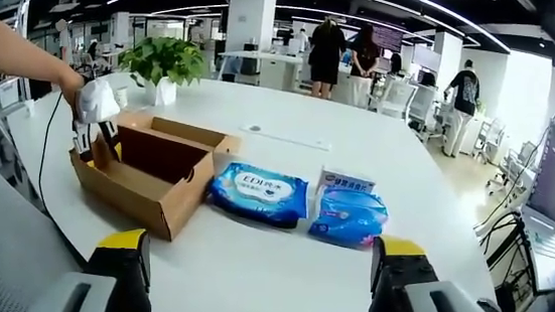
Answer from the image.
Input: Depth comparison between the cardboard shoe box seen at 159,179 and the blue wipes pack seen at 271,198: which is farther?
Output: cardboard shoe box
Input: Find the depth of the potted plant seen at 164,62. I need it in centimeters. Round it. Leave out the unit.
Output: 74
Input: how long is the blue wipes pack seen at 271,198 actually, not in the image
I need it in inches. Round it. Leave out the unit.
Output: 7
